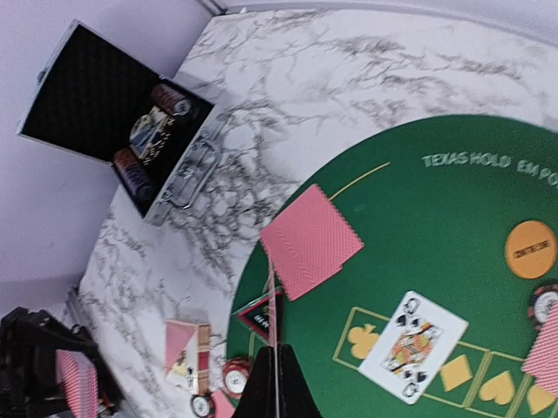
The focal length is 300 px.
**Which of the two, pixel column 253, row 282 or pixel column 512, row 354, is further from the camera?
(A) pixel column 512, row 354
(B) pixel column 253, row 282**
B

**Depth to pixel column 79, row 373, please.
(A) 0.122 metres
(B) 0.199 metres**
B

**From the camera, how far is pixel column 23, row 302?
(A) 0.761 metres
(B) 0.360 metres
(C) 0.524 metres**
C

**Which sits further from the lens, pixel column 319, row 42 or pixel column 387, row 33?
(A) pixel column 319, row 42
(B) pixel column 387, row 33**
A

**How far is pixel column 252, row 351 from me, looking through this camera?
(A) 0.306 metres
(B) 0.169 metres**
A

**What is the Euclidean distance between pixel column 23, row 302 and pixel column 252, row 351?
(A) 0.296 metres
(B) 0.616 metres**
B

